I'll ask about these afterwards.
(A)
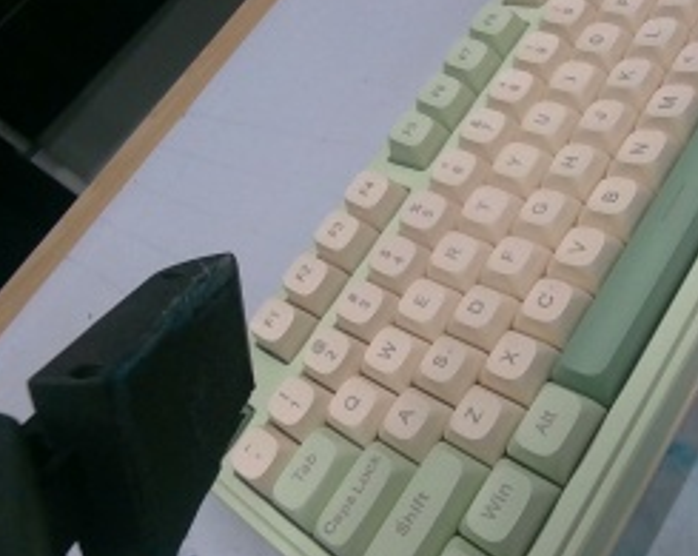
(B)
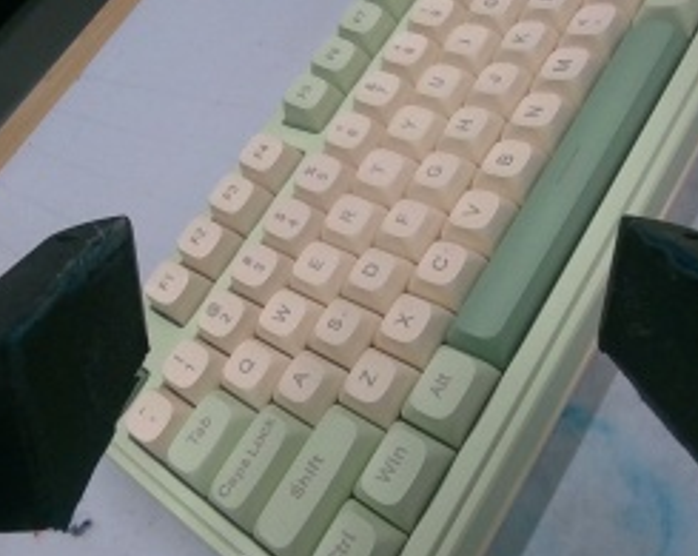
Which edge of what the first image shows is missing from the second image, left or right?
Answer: left
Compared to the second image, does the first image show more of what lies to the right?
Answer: no
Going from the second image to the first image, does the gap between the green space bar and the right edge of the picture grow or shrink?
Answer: shrink
